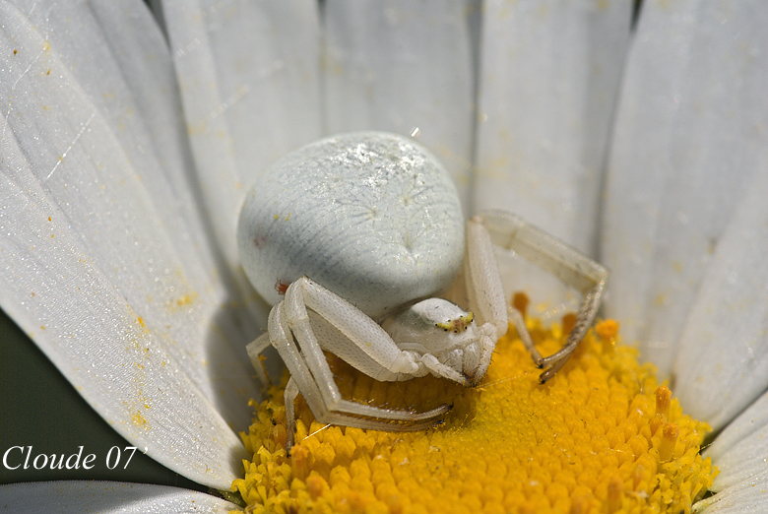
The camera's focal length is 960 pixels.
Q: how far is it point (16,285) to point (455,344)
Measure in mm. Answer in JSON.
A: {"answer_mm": 11}
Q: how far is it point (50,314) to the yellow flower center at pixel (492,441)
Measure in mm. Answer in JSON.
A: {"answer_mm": 12}
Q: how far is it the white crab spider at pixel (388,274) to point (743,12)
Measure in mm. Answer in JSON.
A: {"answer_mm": 18}
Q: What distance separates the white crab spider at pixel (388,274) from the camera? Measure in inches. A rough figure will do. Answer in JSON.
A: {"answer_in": 1}
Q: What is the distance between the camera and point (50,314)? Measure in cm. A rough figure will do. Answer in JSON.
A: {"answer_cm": 2}
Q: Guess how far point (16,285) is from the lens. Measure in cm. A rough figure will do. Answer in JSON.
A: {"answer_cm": 2}
